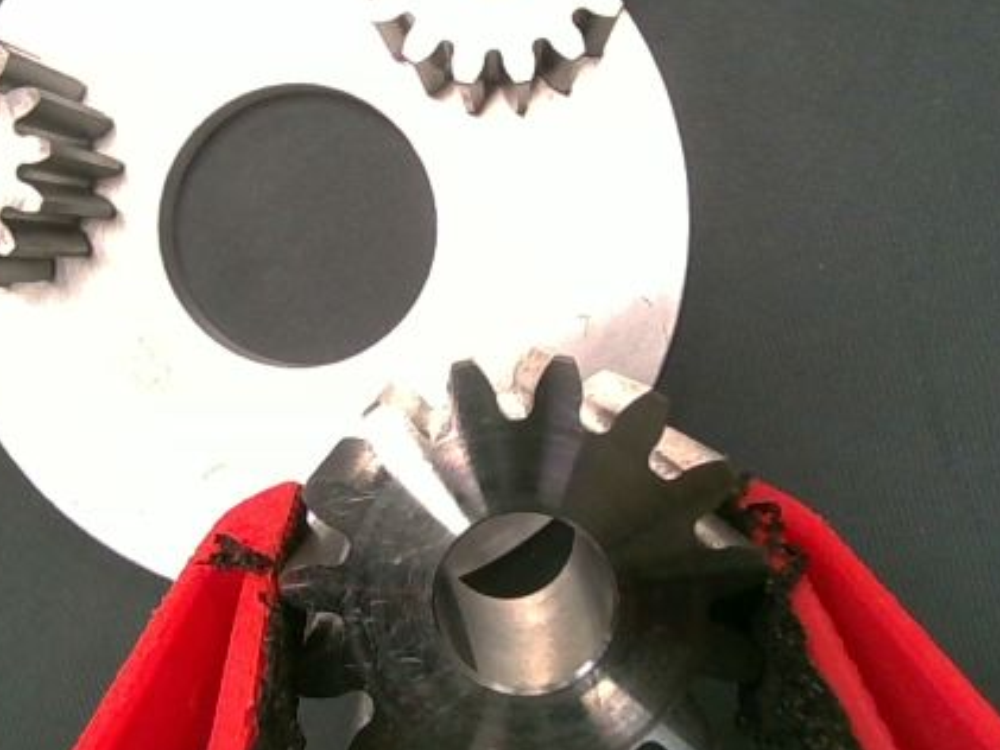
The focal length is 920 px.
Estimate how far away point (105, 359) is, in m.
0.171
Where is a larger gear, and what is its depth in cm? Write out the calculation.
Position in the image: (450, 494)
Endpoints: (314, 561), (729, 630)
Apparent size = √((729 - 314)² + (630 - 561)²) = 421 px
Physical size ≈ 3.6 cm
Depth = focal length · physical size / apparent size = 920 · 3.6 / 421 = 7.9 cm
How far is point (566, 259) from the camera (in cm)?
16.4
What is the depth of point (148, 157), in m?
0.170
